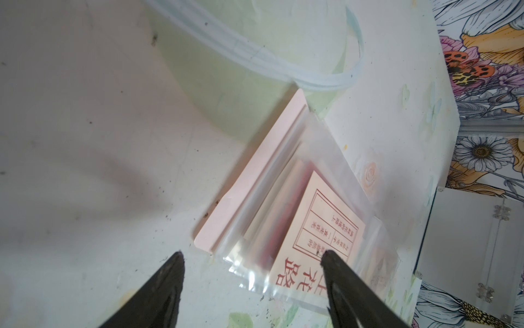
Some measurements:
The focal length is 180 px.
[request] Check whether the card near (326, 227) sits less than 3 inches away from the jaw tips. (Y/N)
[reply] N
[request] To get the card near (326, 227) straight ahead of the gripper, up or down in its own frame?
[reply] down
